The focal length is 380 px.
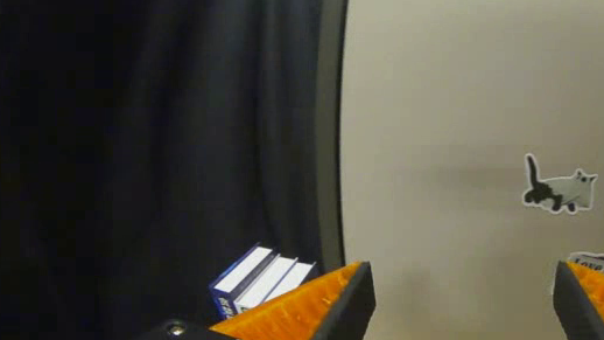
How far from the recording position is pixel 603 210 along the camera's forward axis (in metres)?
0.184

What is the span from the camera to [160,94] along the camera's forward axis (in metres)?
0.711

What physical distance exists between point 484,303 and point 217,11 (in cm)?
77.2

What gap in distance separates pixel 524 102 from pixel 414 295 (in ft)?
0.613

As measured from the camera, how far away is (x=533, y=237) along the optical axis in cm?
21.3

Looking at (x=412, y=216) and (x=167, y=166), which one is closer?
(x=412, y=216)

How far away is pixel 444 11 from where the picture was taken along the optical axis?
0.189m

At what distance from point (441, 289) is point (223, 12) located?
74.3 centimetres

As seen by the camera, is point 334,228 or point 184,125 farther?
point 184,125

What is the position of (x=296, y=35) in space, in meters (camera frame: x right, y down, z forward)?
(-0.026, -0.317, 0.761)

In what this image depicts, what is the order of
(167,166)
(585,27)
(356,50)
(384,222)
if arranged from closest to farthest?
(585,27)
(356,50)
(384,222)
(167,166)

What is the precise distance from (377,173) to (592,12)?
0.181 metres

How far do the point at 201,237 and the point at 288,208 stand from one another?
0.221 meters

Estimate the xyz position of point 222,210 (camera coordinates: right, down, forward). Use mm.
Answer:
(-186, 106, 830)

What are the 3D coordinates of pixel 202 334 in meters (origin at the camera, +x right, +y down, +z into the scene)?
(-0.034, 0.053, 0.096)

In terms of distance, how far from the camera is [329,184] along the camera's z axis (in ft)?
0.846

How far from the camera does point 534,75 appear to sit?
0.578 feet

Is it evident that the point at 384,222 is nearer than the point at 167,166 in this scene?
Yes

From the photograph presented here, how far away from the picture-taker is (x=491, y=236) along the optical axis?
226 millimetres

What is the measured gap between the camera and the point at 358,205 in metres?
0.258

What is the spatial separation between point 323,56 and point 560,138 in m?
0.161

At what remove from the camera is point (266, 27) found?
787 mm

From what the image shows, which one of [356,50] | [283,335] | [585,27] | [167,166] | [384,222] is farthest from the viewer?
[167,166]
